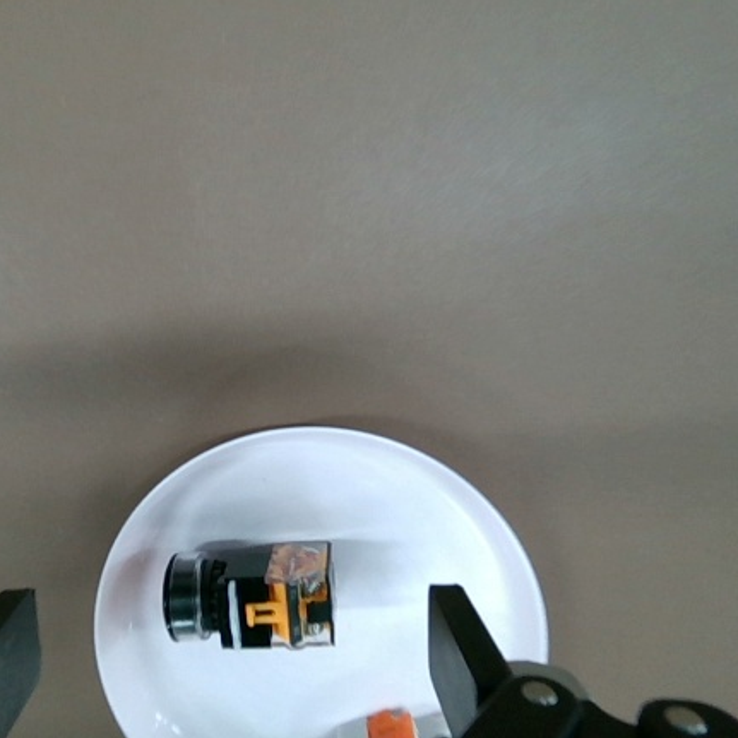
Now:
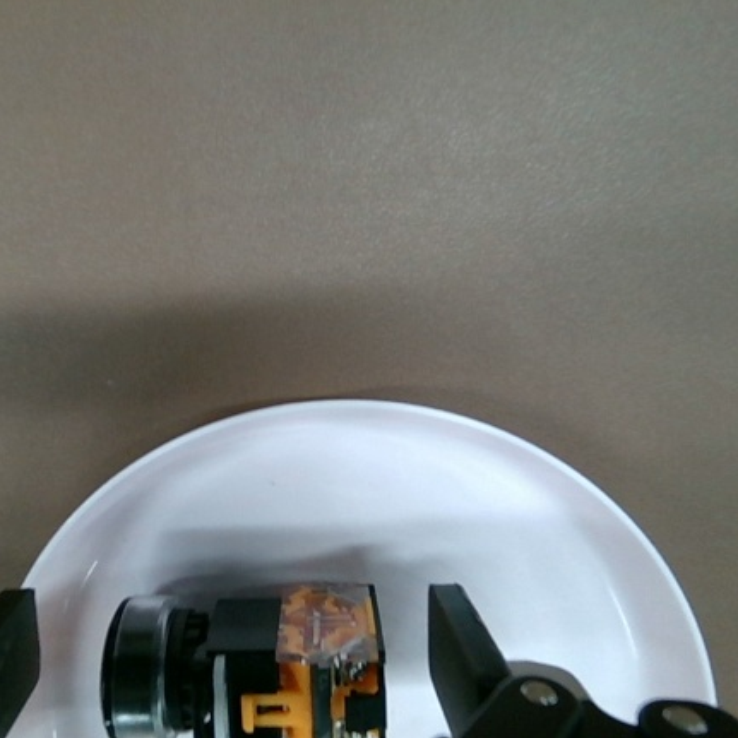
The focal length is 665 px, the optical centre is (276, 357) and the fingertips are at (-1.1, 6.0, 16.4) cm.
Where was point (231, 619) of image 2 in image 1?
[239, 562]
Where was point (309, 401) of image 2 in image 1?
[285, 427]
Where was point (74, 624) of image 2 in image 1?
[143, 572]
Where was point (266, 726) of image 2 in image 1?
[261, 623]
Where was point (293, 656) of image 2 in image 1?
[275, 580]
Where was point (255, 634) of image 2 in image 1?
[253, 569]
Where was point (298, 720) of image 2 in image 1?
[280, 618]
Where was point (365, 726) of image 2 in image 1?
[320, 622]
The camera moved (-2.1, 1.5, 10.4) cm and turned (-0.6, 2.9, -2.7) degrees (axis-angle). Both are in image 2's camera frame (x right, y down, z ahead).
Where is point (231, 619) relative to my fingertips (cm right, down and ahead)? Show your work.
Match in image 1: (239, 562)
Lens distortion: small
With the camera's turn undone = (239, 562) rotated by (0.6, -2.9, 2.7) degrees = (196, 553)
Shift in y = 553 - 619 = -66 px
Pixels from centre = 553 - 357 = 196 px
Depth = (focal length * move down - pixels from centre * move ahead) / shift = (665 * 1.5 - 196 * 10.4) / (-66) = (997.5 - 2038.4) / (-66) = -1040.9 / (-66) = 15.8 cm
Right of the camera = (x - centre x) * depth / focal length = (231 - 276) * 15.8 / 665 = -1.1 cm
Down from the camera = (y - centre y) * depth / focal length = (619 - 357) * 15.8 / 665 = 6.2 cm
Offset = (right, down, depth) - fingertips = (-1.1, 6.2, 15.8) - (-1.1, 6.0, 16.4) = (0.0, 0.2, -0.6) cm
Between the fingers? yes
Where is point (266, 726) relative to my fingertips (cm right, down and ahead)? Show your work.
Match in image 1: (261, 623)
Lens distortion: small
With the camera's turn undone = (261, 623) rotated by (0.6, -2.9, 2.7) degrees = (215, 614)
Shift in y = 614 - 726 = -112 px
Pixels from centre = 614 - 357 = 257 px
Depth = (focal length * move down - pixels from centre * move ahead) / shift = (665 * 1.5 - 257 * 10.4) / (-112) = (997.5 - 2672.8) / (-112) = -1675.3 / (-112) = 15.0 cm
Right of the camera = (x - centre x) * depth / focal length = (266 - 276) * 15.0 / 665 = -0.2 cm
Down from the camera = (y - centre y) * depth / focal length = (726 - 357) * 15.0 / 665 = 8.3 cm
Offset = (right, down, depth) - fingertips = (-0.2, 8.3, 15.0) - (-1.1, 6.0, 16.4) = (0.9, 2.3, -1.4) cm
Between the fingers? no
